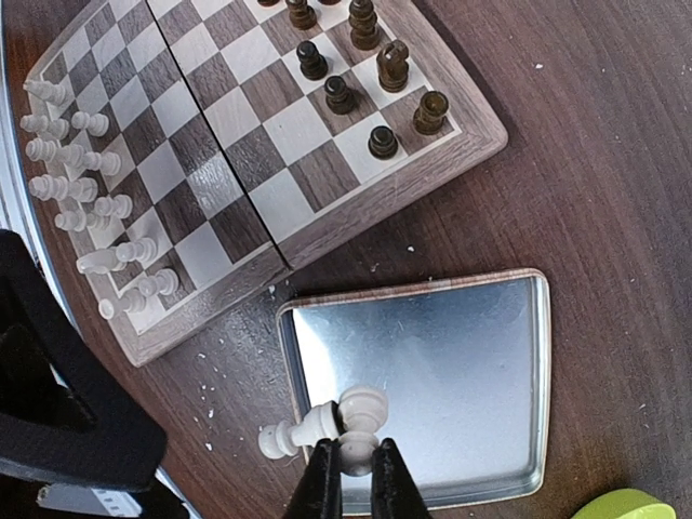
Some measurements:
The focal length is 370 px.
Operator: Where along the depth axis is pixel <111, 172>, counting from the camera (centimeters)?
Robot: 20 cm
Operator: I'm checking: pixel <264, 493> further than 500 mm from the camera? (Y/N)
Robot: N
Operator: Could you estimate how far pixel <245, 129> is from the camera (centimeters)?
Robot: 20 cm
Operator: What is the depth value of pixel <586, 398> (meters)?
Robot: 0.21 m
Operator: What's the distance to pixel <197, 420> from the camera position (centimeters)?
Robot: 25 cm
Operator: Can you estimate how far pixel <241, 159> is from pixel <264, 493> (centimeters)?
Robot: 25 cm
